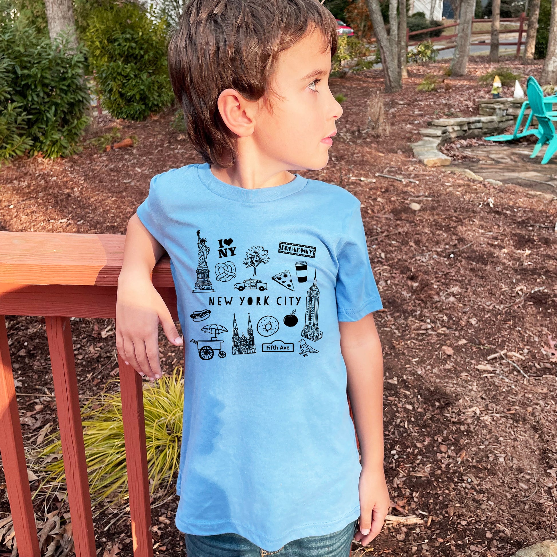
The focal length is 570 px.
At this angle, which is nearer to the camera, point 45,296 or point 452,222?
point 45,296

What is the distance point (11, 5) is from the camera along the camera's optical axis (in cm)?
968

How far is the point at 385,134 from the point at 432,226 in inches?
144

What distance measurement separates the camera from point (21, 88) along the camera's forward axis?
6.64 meters

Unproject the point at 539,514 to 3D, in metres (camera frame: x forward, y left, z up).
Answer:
(2.21, -1.01, -0.91)

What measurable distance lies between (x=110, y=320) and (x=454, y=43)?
25.2 m

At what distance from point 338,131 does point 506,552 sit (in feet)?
23.6

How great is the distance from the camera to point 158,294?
51.8 inches

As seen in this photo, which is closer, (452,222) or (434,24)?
(452,222)

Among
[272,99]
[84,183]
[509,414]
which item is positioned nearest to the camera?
[272,99]

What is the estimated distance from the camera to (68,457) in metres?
1.52

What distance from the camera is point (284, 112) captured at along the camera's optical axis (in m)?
1.22

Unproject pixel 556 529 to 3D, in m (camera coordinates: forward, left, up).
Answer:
(2.14, -1.04, -0.94)

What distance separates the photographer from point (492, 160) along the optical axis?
8.13m

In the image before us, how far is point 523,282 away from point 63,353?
11.4 ft

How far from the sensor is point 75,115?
7133 millimetres

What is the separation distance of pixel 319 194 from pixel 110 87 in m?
9.14

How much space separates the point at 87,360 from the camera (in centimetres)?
357

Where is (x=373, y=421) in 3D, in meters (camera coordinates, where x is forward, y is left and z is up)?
(1.34, -0.22, -0.34)

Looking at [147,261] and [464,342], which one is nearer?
[147,261]

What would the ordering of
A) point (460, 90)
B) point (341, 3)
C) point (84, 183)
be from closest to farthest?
point (84, 183)
point (460, 90)
point (341, 3)

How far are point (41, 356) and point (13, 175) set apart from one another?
367cm

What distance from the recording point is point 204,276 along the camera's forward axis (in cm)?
123
